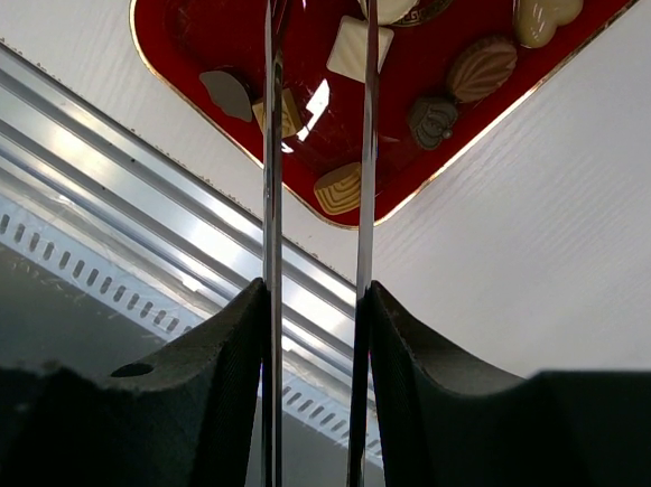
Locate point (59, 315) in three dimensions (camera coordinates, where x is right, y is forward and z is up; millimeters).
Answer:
(-200, 329, -54)

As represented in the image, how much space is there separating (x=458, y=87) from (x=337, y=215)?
0.089m

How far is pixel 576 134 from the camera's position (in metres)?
0.229

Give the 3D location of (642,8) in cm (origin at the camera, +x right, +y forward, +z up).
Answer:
(14.6, 19.8, 10.8)

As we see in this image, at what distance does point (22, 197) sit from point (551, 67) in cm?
31.8

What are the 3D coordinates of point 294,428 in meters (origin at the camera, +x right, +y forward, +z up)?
(-0.026, 0.364, -0.152)

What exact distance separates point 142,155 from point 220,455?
22.4 centimetres

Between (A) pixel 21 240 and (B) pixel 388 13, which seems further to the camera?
(A) pixel 21 240

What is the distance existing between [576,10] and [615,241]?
135 mm

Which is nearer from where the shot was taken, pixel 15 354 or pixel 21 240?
pixel 21 240

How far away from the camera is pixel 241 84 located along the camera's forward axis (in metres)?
0.220

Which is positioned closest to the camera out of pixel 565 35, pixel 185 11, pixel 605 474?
pixel 605 474

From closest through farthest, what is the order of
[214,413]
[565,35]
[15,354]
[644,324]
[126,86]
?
[214,413], [565,35], [126,86], [644,324], [15,354]

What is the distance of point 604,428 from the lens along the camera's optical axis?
0.032 meters

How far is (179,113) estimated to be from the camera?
24.7 cm

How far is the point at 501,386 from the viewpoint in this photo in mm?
65

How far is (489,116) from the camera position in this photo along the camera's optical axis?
211 mm

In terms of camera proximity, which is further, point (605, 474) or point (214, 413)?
point (214, 413)

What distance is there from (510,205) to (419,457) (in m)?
0.213

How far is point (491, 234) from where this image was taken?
0.262 meters

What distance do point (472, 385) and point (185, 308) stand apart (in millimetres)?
276

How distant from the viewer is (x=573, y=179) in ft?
0.789

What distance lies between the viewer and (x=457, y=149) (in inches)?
8.60
